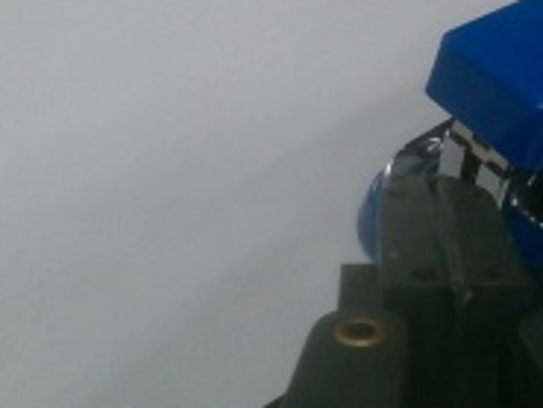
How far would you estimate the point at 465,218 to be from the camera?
0.07 metres

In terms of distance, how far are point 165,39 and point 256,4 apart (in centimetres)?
3.1

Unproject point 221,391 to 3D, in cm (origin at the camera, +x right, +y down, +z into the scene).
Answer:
(-0.9, 3.6, 12.6)

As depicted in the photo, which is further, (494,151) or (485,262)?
(494,151)

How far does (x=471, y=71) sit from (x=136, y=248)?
0.09m

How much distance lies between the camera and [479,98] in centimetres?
8.9

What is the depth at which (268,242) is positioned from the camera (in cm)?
14.6

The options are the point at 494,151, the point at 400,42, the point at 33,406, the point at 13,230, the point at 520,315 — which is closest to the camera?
the point at 520,315

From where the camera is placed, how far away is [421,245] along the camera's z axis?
70 mm

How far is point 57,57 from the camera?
0.19 metres

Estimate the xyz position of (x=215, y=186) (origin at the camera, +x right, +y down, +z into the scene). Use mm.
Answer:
(-13, -4, 158)

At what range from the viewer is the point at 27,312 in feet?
0.46

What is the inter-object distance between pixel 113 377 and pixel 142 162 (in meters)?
0.06

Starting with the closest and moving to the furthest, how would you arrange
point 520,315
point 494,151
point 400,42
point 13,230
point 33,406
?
point 520,315 < point 494,151 < point 33,406 < point 13,230 < point 400,42

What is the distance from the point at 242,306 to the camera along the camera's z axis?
0.448 ft

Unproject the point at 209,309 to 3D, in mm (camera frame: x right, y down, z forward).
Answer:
(-12, 22, 137)

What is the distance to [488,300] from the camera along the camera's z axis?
0.06 metres

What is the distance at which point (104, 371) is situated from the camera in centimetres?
13.1

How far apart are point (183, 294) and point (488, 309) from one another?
9.0 cm

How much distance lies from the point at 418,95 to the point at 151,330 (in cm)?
9.4

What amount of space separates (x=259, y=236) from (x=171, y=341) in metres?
0.03

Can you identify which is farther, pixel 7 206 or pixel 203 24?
pixel 203 24

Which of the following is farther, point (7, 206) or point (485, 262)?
point (7, 206)
